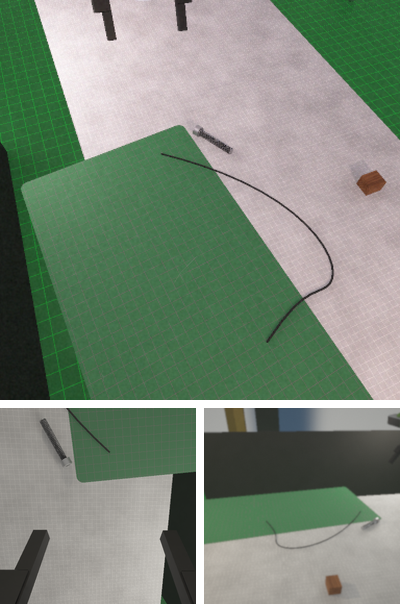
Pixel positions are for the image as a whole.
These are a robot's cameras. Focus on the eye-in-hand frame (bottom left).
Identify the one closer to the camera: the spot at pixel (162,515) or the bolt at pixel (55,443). The bolt at pixel (55,443)
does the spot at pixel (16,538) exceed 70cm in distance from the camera No
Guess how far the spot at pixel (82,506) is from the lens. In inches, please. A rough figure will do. About 12in
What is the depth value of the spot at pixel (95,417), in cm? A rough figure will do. About 26cm
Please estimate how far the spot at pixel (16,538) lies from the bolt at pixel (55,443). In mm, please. About 192mm
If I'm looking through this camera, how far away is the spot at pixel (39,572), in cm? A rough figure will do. About 32cm
